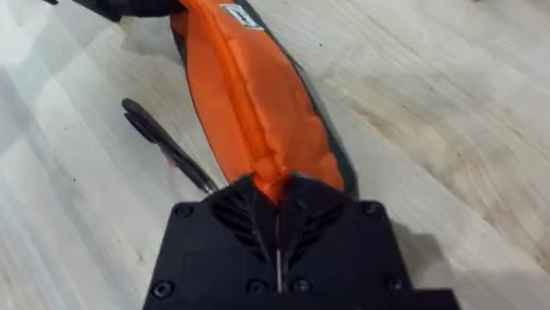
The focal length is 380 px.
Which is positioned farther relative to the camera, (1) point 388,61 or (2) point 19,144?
(2) point 19,144

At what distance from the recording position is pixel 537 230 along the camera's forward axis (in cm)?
23.4

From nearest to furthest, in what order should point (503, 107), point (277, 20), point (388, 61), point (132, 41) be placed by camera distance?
point (503, 107) → point (388, 61) → point (277, 20) → point (132, 41)

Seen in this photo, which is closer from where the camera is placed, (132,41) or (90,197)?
(90,197)

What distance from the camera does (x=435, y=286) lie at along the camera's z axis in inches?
9.71

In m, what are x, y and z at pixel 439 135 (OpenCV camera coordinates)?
(0.115, -0.014, 0.268)

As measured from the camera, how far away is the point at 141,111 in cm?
36.1

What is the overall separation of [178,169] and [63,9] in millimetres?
268

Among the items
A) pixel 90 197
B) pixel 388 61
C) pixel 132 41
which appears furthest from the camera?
pixel 132 41

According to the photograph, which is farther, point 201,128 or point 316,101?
point 201,128

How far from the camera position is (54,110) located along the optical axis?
0.412 m

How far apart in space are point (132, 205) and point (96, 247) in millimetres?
52

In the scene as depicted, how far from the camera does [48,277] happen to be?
0.359 m

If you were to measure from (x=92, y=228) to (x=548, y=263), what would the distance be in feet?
1.162

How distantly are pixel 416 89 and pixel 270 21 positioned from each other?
0.142 meters

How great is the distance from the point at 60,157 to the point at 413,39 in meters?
0.351

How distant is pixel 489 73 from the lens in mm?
265

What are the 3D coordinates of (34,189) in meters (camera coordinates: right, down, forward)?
(-0.247, 0.035, 0.393)

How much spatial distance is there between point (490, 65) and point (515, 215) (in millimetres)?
104

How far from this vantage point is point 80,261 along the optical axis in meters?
0.351

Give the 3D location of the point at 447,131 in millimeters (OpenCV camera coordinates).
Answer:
(120, -16, 266)

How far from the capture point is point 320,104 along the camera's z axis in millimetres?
305

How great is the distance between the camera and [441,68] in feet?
0.911
